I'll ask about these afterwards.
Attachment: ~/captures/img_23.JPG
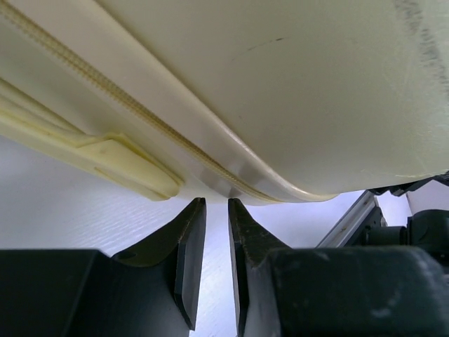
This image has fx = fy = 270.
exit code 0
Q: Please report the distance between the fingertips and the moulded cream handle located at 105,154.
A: Something like 0.061 metres.
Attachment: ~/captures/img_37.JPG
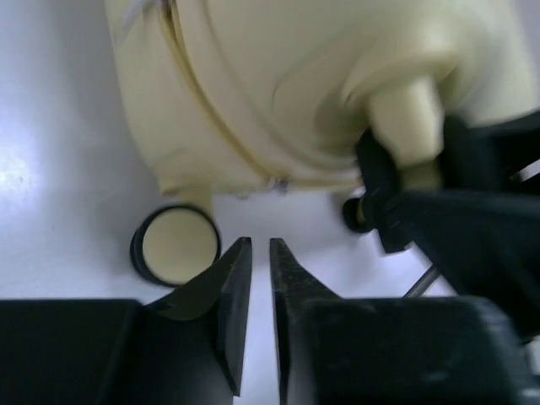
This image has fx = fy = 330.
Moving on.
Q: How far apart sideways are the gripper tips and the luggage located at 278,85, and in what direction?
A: 0.009 metres right, roughly.
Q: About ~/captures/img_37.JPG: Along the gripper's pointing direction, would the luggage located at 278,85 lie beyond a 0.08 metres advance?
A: no
